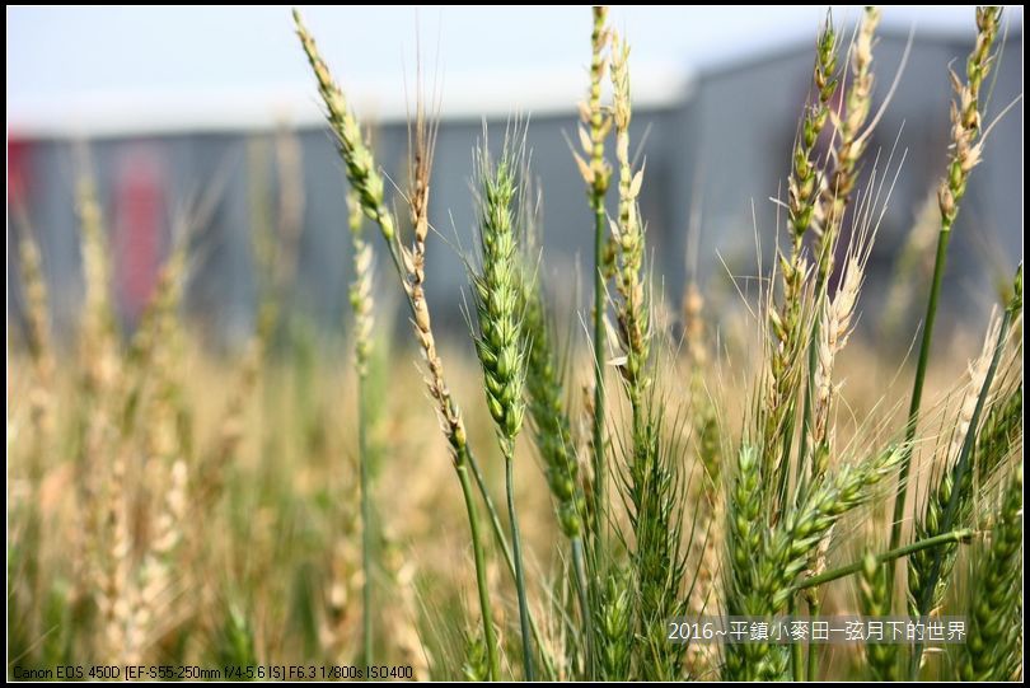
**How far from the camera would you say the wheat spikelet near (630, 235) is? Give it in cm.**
41.5 centimeters.

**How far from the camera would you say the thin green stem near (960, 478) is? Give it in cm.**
42.0 centimeters.

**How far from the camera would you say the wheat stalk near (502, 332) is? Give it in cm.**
41.9 centimeters.

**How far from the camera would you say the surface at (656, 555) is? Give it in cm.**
42.7 centimeters.

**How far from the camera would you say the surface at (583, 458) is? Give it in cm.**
46.7 centimeters.

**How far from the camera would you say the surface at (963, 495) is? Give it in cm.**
43.6 centimeters.

